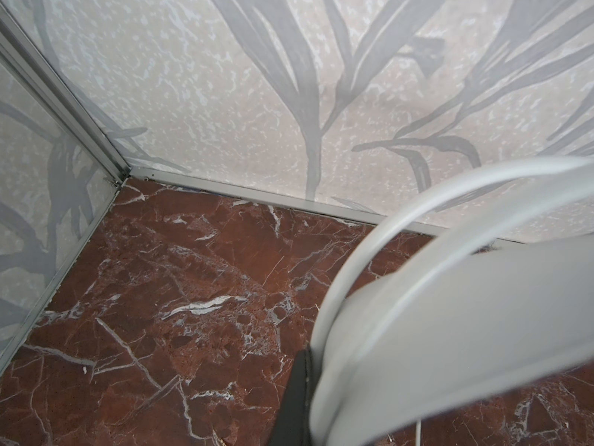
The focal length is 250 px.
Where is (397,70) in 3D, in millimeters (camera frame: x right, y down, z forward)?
(115, -162, 276)

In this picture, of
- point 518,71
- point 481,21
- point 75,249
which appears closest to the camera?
point 481,21

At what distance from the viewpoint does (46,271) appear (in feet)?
1.482

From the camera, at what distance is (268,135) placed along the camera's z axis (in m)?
0.398

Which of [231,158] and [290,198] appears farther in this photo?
[290,198]

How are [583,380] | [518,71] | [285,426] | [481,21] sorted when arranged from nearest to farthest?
[285,426]
[481,21]
[518,71]
[583,380]

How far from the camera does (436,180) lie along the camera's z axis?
398mm

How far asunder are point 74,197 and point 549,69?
70.5 cm

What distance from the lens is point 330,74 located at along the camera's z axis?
0.298m

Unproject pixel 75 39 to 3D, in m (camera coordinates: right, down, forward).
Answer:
(-0.277, -0.216, 0.334)

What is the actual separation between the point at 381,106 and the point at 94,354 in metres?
0.500

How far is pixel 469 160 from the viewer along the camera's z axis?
1.151 ft

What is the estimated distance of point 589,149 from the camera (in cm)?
29.7

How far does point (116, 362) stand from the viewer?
0.362m

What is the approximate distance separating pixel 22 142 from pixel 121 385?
35.0cm

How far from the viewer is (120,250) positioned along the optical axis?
43.6 centimetres

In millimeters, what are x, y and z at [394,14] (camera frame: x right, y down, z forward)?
(96, -190, 236)

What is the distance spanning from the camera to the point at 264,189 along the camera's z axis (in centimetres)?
51.5

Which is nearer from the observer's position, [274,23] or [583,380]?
[274,23]

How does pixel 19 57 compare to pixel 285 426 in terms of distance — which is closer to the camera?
pixel 285 426

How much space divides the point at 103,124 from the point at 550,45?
0.622 metres

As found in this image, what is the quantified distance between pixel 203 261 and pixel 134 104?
0.820 ft

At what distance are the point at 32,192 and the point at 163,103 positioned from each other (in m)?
0.238
